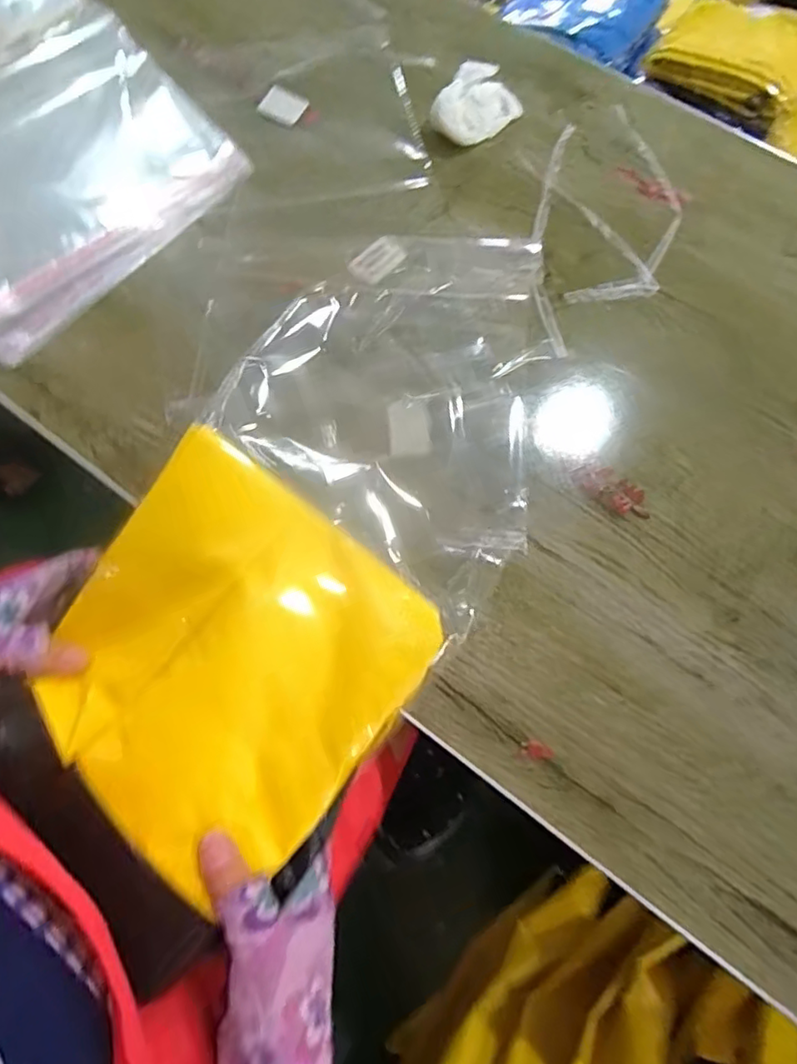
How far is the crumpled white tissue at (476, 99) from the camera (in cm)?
54.0
